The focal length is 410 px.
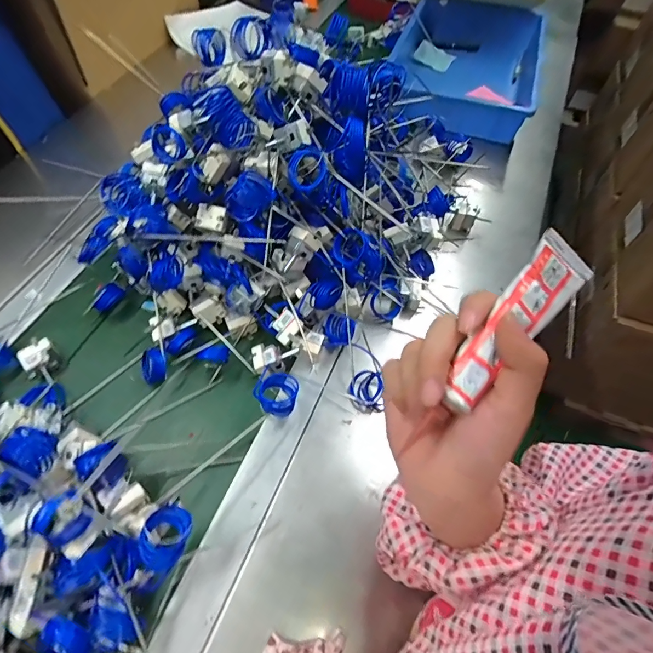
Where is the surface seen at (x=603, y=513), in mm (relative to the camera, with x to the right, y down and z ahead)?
(157, 106, 235)

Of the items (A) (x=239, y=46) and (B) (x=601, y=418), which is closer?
(A) (x=239, y=46)

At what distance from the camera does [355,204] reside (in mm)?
516

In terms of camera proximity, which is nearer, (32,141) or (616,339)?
(32,141)

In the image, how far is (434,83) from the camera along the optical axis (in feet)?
3.033

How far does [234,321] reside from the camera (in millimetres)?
540

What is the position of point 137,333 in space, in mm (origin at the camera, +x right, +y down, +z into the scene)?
(-265, 10, 580)

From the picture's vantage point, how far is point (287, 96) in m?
0.487

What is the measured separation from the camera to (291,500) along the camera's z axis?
0.445 meters

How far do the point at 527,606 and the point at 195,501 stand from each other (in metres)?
0.355

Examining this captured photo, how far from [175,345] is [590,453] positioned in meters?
0.448

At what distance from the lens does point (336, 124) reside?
19.76 inches

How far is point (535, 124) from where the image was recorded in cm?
73.3

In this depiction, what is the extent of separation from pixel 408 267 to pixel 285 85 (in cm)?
27.2

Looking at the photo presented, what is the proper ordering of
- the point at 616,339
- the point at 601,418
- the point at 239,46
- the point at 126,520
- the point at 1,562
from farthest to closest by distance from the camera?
the point at 601,418 → the point at 616,339 → the point at 239,46 → the point at 126,520 → the point at 1,562

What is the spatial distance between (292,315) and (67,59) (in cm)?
65.0

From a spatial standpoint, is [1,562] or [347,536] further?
[347,536]

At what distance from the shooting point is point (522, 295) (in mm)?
221

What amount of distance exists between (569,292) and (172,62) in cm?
94.6

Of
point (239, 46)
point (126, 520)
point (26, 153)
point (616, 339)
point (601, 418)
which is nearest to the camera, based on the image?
point (126, 520)

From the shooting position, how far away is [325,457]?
0.480 meters

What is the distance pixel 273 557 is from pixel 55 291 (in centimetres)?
43.9

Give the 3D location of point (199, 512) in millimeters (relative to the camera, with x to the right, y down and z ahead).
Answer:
(-142, 208, 462)
